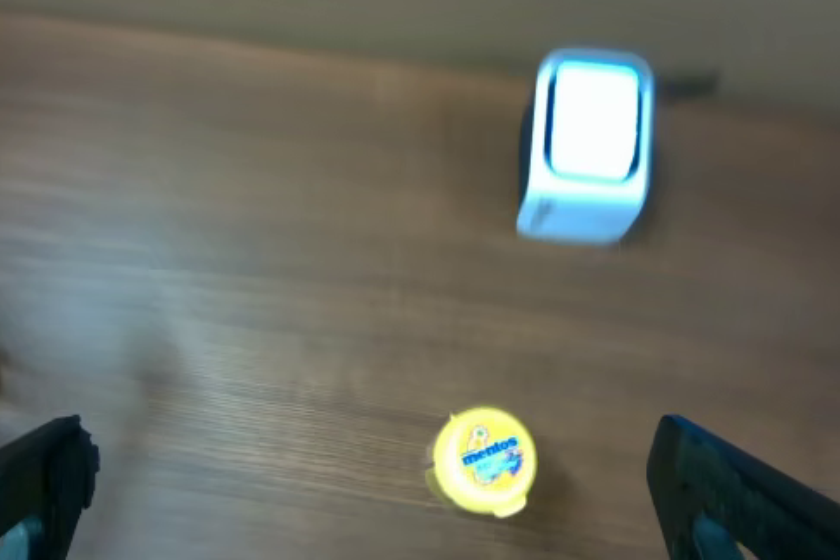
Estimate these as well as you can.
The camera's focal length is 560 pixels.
To be in line with the white barcode scanner, the fingertips should slide 165 mm to the right.
Only counting the approach direction, the white barcode scanner is forward of the fingertip plane by 351 mm.
